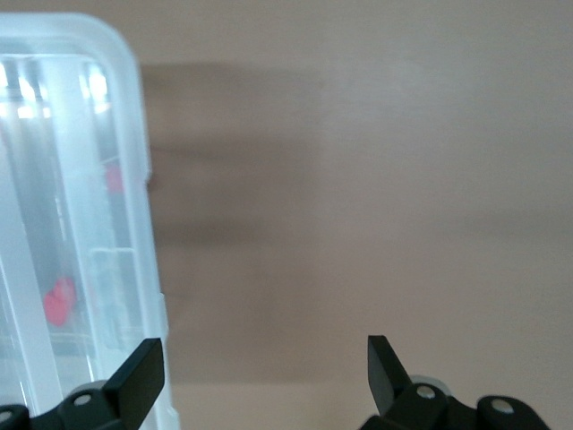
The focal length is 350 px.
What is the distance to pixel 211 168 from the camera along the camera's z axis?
1.363 feet

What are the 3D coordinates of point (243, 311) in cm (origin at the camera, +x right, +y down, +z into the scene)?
(-6.1, 12.7, 46.6)

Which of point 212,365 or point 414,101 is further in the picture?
point 212,365

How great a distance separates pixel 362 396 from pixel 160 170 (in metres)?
0.42

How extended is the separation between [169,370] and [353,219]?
33.6cm

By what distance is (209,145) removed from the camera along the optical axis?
1.338 ft

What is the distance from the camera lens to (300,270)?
1.473 ft

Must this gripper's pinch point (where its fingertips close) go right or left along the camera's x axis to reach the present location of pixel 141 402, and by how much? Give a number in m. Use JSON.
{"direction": "left", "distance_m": 0.044}

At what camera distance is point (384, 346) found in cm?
13.5

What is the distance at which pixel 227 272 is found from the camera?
0.45m

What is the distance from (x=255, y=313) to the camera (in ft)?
1.53

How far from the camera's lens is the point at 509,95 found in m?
0.39

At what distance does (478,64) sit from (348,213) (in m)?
0.22

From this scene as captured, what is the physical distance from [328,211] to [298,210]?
0.120 ft

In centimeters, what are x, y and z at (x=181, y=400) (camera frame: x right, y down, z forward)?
(-15.8, 27.2, 50.6)

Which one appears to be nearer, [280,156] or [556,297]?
[280,156]

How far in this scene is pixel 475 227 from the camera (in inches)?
17.01

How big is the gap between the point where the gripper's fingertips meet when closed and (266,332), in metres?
0.33

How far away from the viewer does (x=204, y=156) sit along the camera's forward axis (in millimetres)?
411

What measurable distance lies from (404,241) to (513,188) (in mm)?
145

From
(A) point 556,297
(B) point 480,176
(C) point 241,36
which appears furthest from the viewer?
(A) point 556,297

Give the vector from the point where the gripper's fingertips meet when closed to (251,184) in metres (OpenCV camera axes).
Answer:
(-0.035, -0.099, 0.256)

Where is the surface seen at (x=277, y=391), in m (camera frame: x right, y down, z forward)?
(-0.016, 0.253, 0.500)

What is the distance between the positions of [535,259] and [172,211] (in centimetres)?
46.7

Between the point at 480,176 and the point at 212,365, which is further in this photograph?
the point at 212,365

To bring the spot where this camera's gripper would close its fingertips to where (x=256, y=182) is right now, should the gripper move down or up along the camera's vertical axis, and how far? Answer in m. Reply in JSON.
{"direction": "up", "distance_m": 0.101}

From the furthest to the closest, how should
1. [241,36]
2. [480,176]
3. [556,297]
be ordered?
[556,297] → [480,176] → [241,36]
